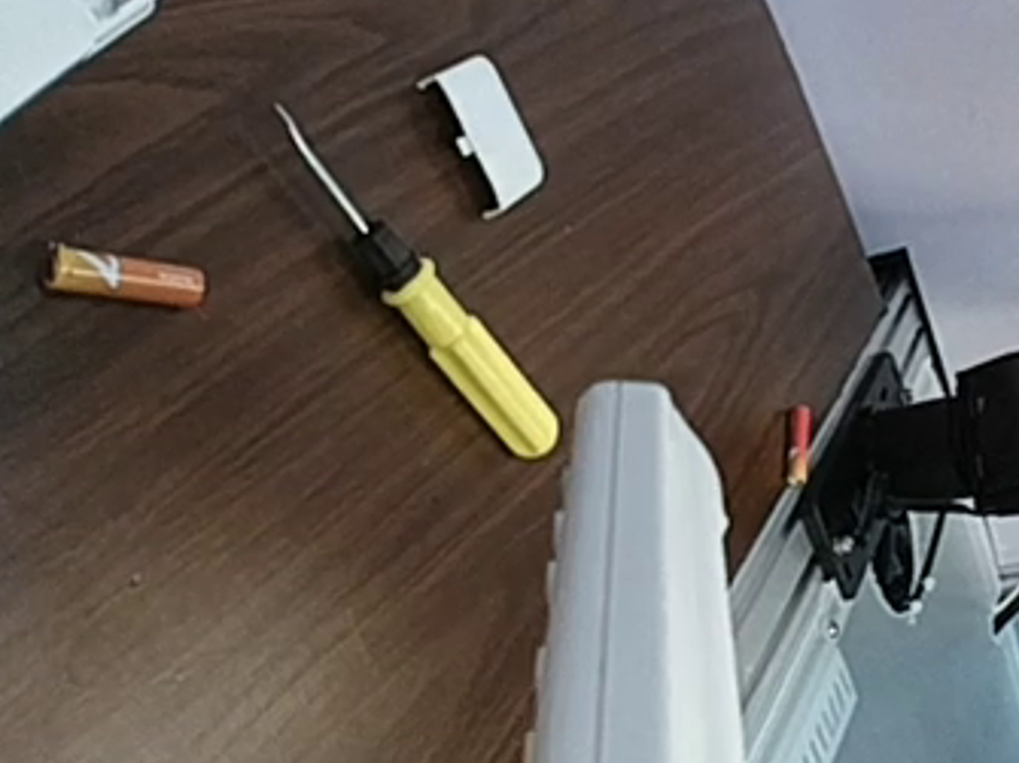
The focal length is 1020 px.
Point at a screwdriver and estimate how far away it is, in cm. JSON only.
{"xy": [406, 275], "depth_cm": 30.4}
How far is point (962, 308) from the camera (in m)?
0.750
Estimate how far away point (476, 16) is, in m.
0.386
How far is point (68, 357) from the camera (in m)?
0.219
